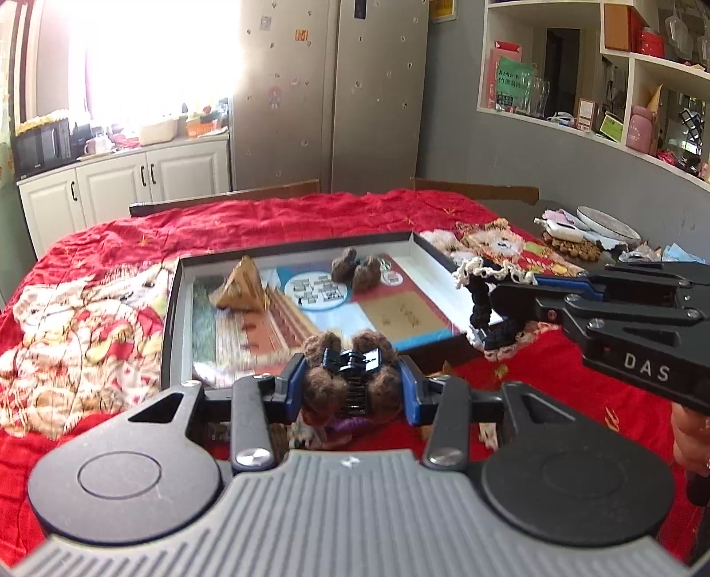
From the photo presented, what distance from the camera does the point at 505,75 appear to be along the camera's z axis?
41.37 inches

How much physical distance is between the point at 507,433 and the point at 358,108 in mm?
1559

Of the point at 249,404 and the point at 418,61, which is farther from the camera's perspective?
the point at 418,61

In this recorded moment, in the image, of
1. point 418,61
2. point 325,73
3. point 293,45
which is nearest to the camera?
point 293,45

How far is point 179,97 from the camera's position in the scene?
1662 mm

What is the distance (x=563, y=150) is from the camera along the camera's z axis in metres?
0.91

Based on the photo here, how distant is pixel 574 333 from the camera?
0.12 m

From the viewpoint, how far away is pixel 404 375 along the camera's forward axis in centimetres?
12.4

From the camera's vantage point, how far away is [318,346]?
0.15m

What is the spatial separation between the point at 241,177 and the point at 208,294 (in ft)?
3.78

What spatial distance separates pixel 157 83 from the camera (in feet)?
5.13

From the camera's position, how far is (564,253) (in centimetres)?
58.3

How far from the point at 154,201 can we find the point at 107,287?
4.807ft

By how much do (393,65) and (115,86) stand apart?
175.2cm

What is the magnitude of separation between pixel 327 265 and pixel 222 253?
0.13 m

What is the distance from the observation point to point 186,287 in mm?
359

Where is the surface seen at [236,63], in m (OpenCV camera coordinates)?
(-0.474, -0.899, 1.083)

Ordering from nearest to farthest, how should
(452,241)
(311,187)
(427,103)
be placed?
(452,241) → (311,187) → (427,103)

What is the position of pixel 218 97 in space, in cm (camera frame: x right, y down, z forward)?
(-78.8, -109.3, 162.5)

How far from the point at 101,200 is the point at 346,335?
1.82 m

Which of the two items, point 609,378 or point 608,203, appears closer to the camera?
point 609,378

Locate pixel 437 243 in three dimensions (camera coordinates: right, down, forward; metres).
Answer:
(0.139, -0.063, 0.521)

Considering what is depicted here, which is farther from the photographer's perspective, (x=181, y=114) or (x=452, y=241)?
(x=181, y=114)
